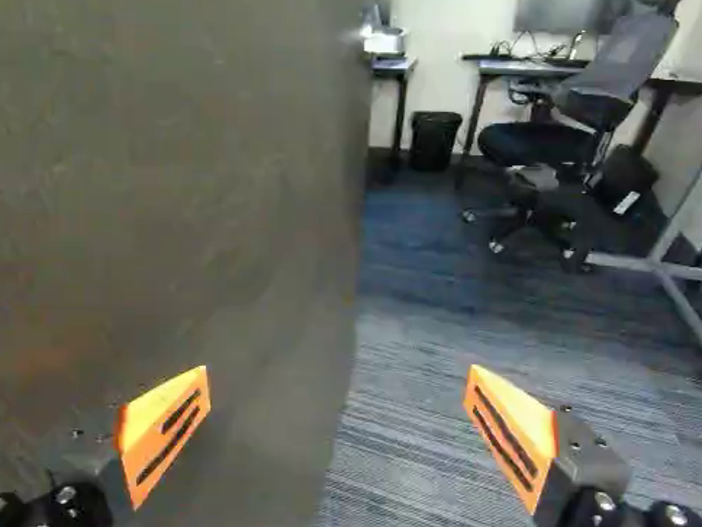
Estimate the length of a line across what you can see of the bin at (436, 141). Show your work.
Physical size ≈ 33.5 cm
Endpoints: (411, 140), (455, 143)
Size in pixels = √((455 - 411)² + (143 - 140)²) = 44 px
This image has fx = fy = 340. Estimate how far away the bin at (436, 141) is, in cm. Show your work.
Depth = focal length · physical size / size in pixels = 340 · 33.5 / 44 = 258.9 cm
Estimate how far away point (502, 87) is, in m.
2.47
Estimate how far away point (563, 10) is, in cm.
204.9
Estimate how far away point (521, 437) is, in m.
0.13
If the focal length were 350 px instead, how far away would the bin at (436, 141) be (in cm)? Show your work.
Depth = focal length · physical size / size in pixels = 350 · 33.5 / 44 = 266.5 cm
